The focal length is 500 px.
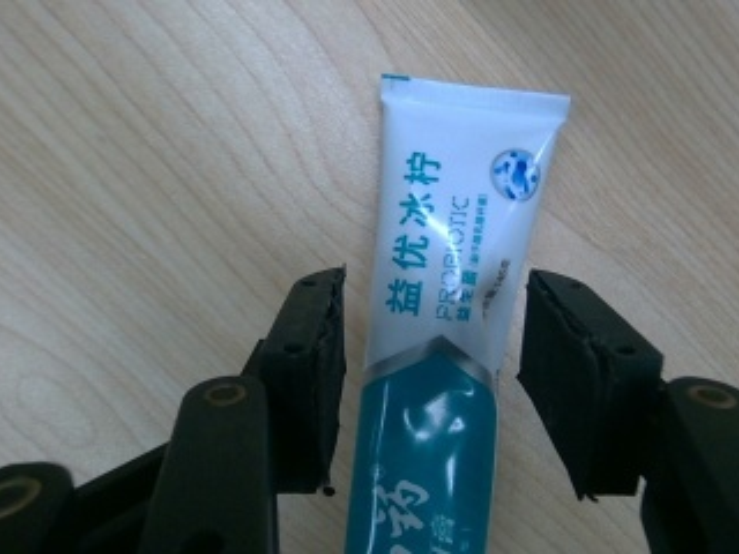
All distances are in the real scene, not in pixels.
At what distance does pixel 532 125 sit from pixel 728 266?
2.77 inches

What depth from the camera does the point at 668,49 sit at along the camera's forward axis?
0.433 feet

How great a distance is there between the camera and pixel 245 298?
136mm

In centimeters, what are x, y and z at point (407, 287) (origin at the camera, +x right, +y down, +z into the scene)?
(0.9, 0.2, 11.6)

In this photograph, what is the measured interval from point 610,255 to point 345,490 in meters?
0.10

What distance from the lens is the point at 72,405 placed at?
13.7cm

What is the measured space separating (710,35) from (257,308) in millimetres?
143

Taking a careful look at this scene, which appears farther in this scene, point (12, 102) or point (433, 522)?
point (12, 102)

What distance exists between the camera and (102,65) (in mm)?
136

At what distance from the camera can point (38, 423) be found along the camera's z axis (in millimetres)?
137

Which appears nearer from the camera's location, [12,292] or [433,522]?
[433,522]

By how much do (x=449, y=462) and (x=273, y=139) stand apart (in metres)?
0.09

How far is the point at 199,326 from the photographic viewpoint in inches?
5.35

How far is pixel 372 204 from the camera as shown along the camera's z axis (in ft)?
0.44

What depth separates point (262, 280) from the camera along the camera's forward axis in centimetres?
13.5

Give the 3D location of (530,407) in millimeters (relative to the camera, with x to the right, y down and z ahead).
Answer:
(44, 36, 136)

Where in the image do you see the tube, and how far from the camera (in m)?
[446, 335], 0.116 m
